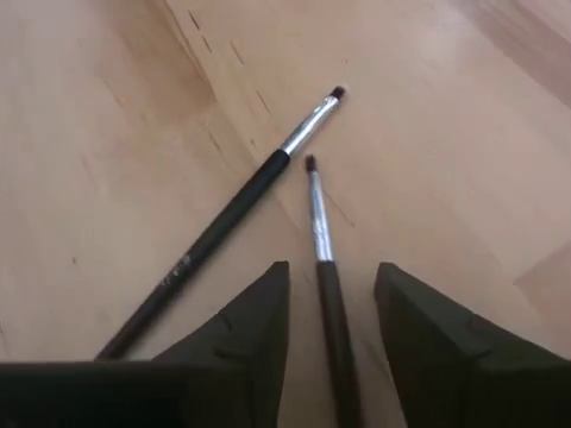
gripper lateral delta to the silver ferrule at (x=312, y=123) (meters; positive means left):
+0.006
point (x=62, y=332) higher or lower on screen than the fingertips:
lower
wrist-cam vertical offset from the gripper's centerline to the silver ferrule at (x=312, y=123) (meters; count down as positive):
-0.039
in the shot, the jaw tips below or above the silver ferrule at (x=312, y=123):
below
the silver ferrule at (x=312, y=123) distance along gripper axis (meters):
0.039
